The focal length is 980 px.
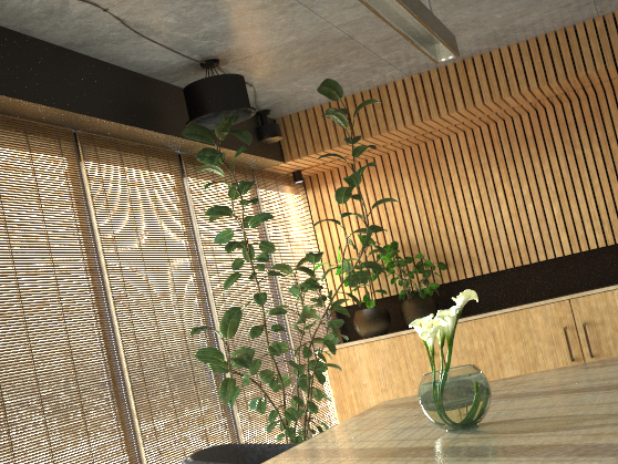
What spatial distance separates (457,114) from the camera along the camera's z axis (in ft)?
29.2

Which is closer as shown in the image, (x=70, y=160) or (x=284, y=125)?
(x=70, y=160)

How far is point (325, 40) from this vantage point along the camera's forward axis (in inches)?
284

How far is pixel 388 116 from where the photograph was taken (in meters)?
8.97

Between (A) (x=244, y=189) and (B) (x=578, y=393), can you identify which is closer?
(B) (x=578, y=393)

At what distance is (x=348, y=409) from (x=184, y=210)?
120 inches

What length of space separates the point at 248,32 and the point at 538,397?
3.31 metres

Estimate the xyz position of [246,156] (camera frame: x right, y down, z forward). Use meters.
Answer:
(-0.55, -0.66, 8.60)

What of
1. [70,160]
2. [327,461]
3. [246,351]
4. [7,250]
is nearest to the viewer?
[327,461]

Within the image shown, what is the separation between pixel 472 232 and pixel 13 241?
562cm

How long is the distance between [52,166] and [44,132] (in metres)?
0.22

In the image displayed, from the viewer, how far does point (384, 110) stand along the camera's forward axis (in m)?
8.98

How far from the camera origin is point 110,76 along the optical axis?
653 centimetres

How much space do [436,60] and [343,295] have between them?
459 cm

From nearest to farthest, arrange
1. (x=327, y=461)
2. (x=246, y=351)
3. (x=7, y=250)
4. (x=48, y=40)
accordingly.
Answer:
(x=327, y=461) → (x=7, y=250) → (x=48, y=40) → (x=246, y=351)

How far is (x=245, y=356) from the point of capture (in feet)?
23.0

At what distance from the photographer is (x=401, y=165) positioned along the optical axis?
33.1 ft

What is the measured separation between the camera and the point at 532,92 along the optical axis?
885 centimetres

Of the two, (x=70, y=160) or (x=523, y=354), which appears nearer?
(x=70, y=160)

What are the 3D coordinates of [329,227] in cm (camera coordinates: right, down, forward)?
(21, -5, 1039)

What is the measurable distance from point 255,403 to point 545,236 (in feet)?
11.7

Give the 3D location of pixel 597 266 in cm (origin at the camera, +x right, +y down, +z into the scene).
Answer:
(278, 33, 961)

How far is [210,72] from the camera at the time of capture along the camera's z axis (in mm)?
7076
